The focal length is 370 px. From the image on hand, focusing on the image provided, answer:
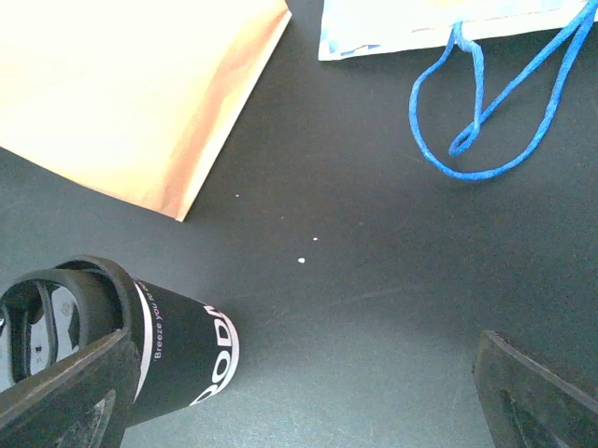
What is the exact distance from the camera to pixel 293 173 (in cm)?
27.6

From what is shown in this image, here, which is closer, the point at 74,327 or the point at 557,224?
the point at 74,327

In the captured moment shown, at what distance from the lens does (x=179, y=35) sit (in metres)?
0.245

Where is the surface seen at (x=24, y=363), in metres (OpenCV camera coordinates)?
(-0.119, 0.061, 0.159)

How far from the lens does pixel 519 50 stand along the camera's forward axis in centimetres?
23.1

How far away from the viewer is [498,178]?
0.704 ft

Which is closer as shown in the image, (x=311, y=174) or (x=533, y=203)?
(x=533, y=203)

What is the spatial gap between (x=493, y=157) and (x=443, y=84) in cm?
6.5

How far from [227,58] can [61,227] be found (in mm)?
251

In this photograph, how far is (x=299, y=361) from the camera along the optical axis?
230 mm

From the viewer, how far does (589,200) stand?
7.57 inches

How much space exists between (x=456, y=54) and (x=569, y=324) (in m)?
0.183

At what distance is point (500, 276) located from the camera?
0.651 ft

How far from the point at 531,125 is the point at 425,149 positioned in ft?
0.214

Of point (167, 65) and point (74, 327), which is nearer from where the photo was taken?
point (74, 327)

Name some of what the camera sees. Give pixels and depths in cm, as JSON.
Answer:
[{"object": "cup", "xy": [182, 359], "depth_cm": 18.1}]

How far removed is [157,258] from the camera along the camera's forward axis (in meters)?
0.306

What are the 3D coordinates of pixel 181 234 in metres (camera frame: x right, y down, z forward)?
(-0.094, 0.008, 0.303)
